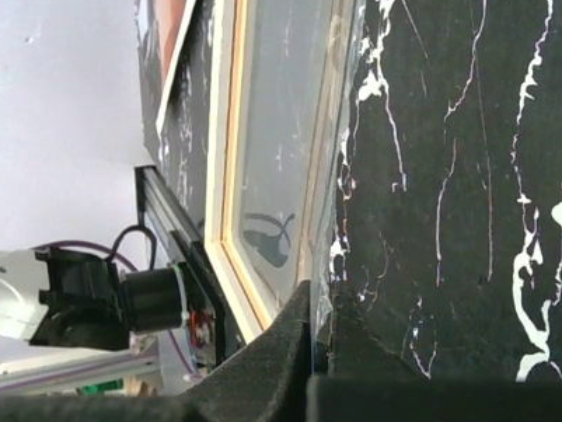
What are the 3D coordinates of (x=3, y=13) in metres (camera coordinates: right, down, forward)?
(-0.323, -0.232, 0.760)

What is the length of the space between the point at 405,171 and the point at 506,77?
2.52 inches

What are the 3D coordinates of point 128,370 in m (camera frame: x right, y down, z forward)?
(-0.225, 0.240, 0.937)

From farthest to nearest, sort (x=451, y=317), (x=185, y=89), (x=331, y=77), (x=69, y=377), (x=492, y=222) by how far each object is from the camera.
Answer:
(x=69, y=377) → (x=185, y=89) → (x=331, y=77) → (x=451, y=317) → (x=492, y=222)

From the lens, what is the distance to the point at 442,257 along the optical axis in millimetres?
212

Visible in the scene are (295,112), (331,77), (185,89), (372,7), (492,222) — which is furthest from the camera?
(185,89)

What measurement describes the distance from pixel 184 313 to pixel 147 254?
0.314 meters

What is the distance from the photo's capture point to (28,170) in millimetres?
833

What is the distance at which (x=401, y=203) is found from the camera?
233 mm

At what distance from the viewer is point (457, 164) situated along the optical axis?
19.7 centimetres

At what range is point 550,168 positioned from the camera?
15.9 cm

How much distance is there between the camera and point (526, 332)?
174mm

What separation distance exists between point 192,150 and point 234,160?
0.163 metres

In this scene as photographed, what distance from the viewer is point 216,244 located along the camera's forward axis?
447 mm

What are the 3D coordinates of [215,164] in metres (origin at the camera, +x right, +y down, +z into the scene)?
(-0.043, -0.031, 0.420)

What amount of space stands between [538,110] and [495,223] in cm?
3.9

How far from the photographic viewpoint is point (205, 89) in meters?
0.503

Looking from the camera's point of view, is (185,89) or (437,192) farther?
(185,89)

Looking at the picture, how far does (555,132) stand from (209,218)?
31.6 cm

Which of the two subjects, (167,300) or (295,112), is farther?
(167,300)

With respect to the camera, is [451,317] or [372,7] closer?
[451,317]

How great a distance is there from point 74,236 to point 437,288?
0.752m

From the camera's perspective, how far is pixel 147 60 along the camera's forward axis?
0.703 metres
